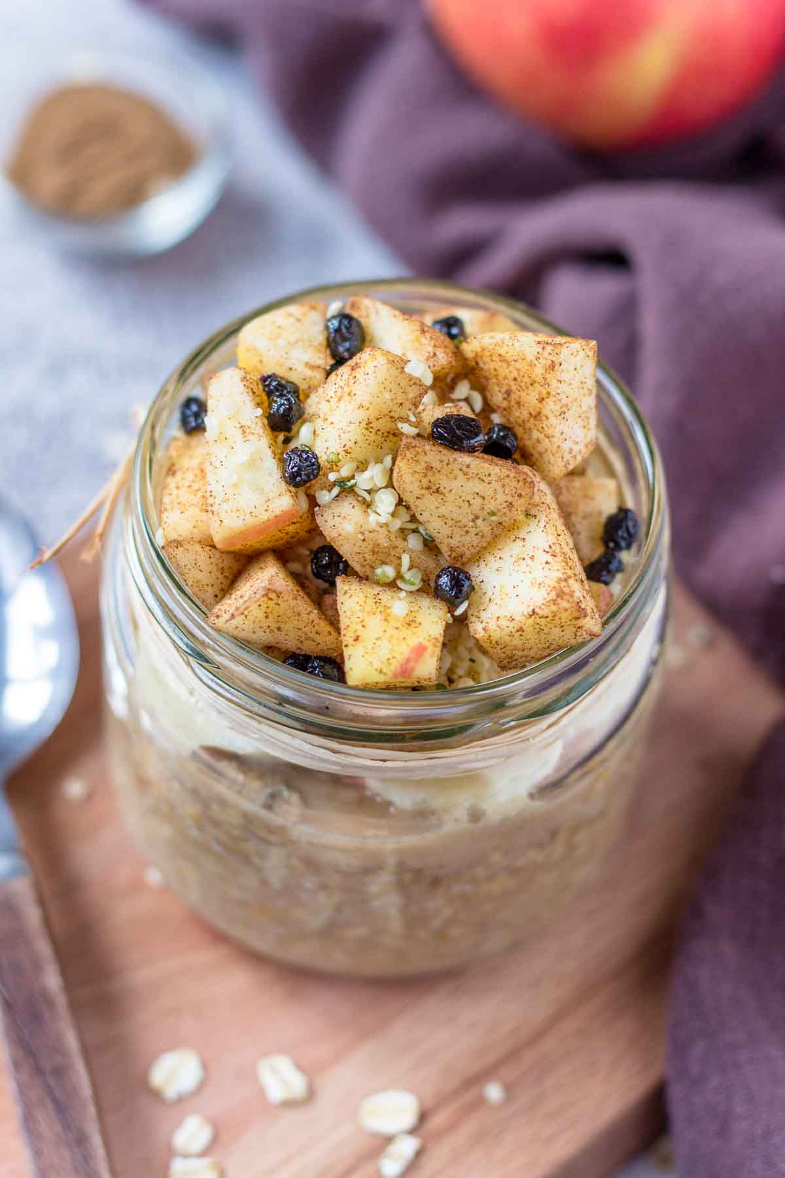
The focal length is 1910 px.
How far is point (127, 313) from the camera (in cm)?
49.0
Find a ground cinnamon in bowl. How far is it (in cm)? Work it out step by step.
Pixel: (97, 151)
Endpoints: (7, 165), (191, 141)
Size in pixels = √((191 − 7)² + (165 − 141)²) = 186 px
Real size ≈ 4.9 cm
Distance from the camera = focal length × real size / size in pixels = 1910 × 4.9 / 186 = 50.3 cm
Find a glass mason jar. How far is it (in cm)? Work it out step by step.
Pixel: (375, 766)
Endpoints: (112, 742), (644, 742)
Size in pixels = 644 − 112 = 532 px
Real size ≈ 8.5 cm
Distance from the camera = focal length × real size / size in pixels = 1910 × 8.5 / 532 = 30.5 cm
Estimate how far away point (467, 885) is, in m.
0.312
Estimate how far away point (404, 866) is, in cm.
30.4
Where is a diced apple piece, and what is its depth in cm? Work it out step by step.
Pixel: (531, 587)
Endpoints: (521, 667), (540, 478)
Size in pixels = √((540 − 521)² + (667 − 478)²) = 190 px
Real size ≈ 2.7 cm
Distance from the camera = focal length × real size / size in pixels = 1910 × 2.7 / 190 = 27.1 cm
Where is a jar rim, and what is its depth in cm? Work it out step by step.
Pixel: (354, 697)
Endpoints: (138, 556), (661, 547)
Size in pixels = √((661 − 138)² + (556 − 547)²) = 523 px
Real size ≈ 7.7 cm
Distance from the camera = focal length × real size / size in pixels = 1910 × 7.7 / 523 = 28.1 cm
